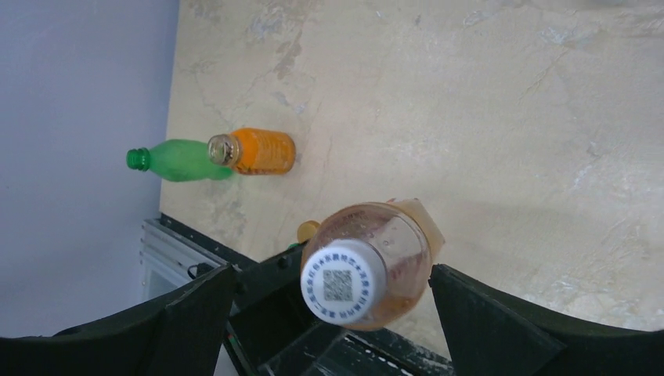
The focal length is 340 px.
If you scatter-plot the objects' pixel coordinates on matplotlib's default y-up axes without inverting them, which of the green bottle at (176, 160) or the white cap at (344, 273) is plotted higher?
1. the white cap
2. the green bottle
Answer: 1
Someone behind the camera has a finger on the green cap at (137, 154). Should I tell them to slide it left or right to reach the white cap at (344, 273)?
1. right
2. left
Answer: 1
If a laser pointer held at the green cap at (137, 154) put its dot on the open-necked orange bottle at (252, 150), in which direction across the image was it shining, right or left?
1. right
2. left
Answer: 1
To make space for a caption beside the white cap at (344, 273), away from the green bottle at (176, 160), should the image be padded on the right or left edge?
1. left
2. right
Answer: 2
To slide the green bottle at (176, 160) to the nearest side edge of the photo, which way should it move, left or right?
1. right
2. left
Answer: 2
